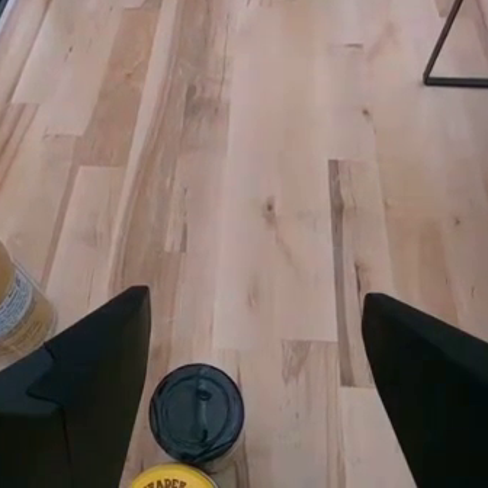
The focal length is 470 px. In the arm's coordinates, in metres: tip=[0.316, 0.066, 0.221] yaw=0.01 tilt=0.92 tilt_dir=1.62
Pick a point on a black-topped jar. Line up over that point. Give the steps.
Black-topped jar: pixel (195, 405)
Spot straight below the gripper: (252, 448)
Offset right in the image ≈ -0.028 m
Offset up in the image ≈ 0.005 m
Image right, in the arm's axes = (cos(yaw), sin(yaw)) = (cos(0.01), sin(0.01)) = (1.000, 0.010)
Image up, in the arm's axes = (-sin(yaw), cos(yaw)) = (-0.010, 1.000)
Move = offset right · image right + offset up · image up = -0.028 · (1.000, 0.010) + 0.005 · (-0.010, 1.000) = (-0.028, 0.005) m
Goal = tip + move = (0.316, 0.066) + (-0.028, 0.005) = (0.288, 0.071) m
Distance to move = √((-0.028)² + 0.005²) = 0.028 m
Lined up to begin with (within 0.02 m)? 0.028 ≥ 0.02, so no
